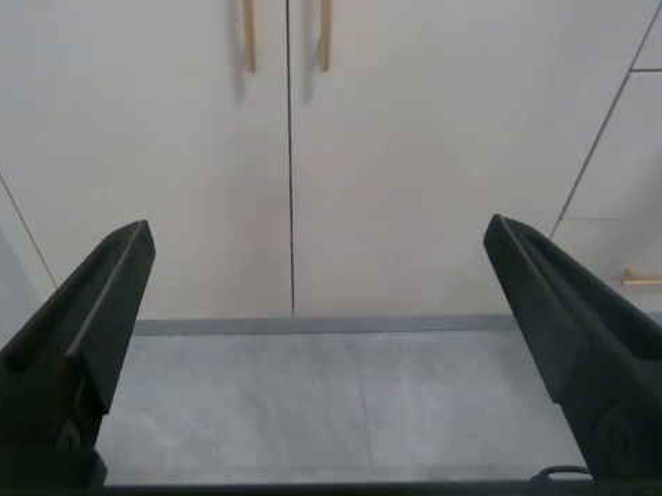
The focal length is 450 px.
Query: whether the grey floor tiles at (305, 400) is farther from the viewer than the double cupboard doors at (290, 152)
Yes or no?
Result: yes
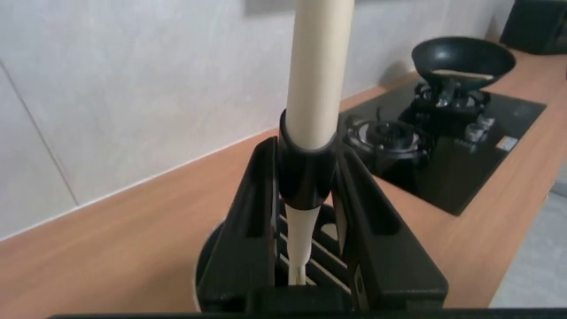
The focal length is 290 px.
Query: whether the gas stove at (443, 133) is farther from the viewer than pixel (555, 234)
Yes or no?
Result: no
